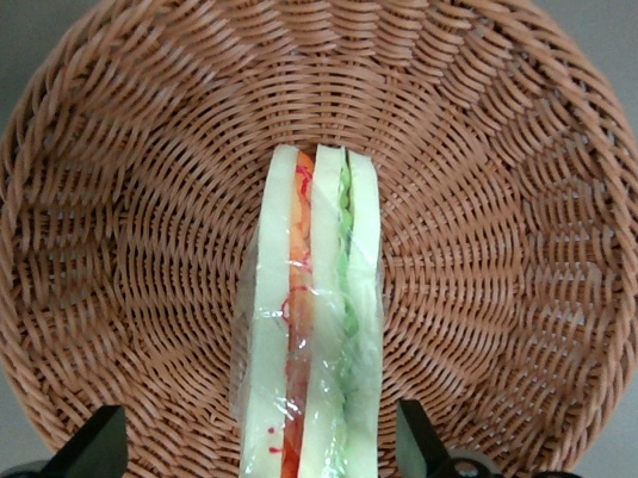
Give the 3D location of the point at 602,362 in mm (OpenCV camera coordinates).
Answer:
(128, 56, 203)

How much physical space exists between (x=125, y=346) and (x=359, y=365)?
0.489ft

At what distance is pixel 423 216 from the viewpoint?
0.231 m

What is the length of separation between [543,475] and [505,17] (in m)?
0.161

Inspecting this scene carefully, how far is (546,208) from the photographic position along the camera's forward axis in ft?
0.737

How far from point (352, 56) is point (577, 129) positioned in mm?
106

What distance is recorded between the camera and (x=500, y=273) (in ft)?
0.786

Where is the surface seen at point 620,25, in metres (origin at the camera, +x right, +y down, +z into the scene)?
(0.153, -0.108, 0.232)

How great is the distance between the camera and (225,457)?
10.09 inches

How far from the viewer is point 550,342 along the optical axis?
0.749 feet

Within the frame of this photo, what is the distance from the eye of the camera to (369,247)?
0.189 metres

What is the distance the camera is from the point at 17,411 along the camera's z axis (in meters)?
0.275

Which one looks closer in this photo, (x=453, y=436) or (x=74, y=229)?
(x=74, y=229)

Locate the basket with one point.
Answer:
(99, 234)

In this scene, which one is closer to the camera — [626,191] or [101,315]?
[626,191]

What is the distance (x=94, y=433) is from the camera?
12.7 cm

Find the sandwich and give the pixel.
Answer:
(313, 340)

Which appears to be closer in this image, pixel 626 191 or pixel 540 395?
pixel 626 191

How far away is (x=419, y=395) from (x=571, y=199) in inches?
5.07
